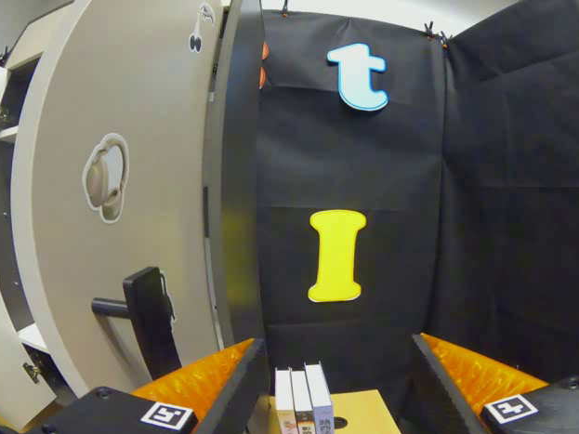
> Do you think the surface at [394, 275] or the surface at [481, 243] is closer to the camera?
The surface at [481, 243].
> Distance of the surface at [397, 31] from the lens, in cm?
About 85.2 centimetres.
> Kindly provide the distance between the surface at [292, 309] and the surface at [481, 243]. (in cm)
About 57.9 centimetres.
> Looking at this photo, what's the depth of the surface at [448, 190], in cm?
About 82.1 centimetres.
> What's the camera depth reading for the surface at [292, 309], in cm?
About 82.3 centimetres.
> Looking at this photo, what's the depth of the surface at [449, 102], in cm?
About 82.5 centimetres.
> What's the range from the camera to the surface at [270, 319], in cm?
About 82.0 centimetres.
> Tell me the distance between the surface at [448, 190] and the surface at [397, 31]. (in cm)
About 71.8 centimetres.
